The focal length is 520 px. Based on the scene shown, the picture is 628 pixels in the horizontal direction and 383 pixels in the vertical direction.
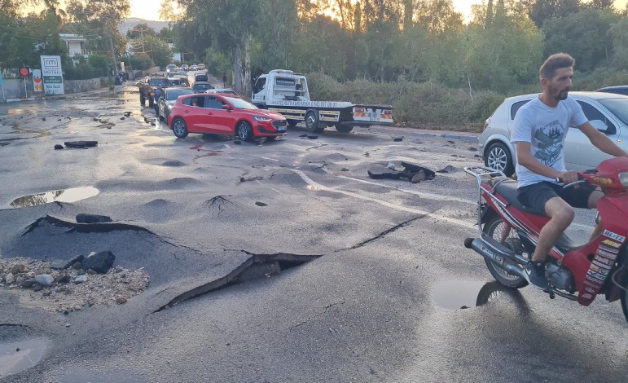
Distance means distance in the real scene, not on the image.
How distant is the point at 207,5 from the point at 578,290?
37.8 m

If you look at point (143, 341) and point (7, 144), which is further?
point (7, 144)

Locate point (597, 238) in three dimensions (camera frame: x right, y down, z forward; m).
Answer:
(2.16, 0.36, 4.00)

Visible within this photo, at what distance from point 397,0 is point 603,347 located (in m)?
46.9

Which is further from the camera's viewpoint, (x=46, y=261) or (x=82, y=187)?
(x=82, y=187)

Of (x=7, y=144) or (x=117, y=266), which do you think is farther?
(x=7, y=144)

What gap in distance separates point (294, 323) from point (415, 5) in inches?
1858

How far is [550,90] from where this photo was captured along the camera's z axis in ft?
14.4

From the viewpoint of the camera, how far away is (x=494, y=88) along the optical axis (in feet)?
162

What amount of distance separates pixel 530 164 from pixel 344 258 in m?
2.49

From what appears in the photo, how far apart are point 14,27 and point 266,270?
178ft

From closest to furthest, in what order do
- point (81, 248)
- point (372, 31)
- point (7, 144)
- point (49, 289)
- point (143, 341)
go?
point (143, 341), point (49, 289), point (81, 248), point (7, 144), point (372, 31)

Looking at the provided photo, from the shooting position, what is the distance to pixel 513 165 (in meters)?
11.2

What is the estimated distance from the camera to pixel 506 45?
171 feet

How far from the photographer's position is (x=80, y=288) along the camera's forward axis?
538 cm

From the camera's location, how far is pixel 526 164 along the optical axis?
4353mm

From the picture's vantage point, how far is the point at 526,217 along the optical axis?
15.2 ft

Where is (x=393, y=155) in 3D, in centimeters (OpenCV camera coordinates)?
(223, -101, 1459)

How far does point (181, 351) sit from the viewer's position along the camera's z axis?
13.3 ft

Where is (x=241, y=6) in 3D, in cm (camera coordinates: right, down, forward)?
(-514, -1307, 3686)

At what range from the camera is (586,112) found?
369 inches

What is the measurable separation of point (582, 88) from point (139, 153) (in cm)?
2576

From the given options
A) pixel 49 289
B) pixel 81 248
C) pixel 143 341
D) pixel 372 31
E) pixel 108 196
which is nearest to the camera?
pixel 143 341
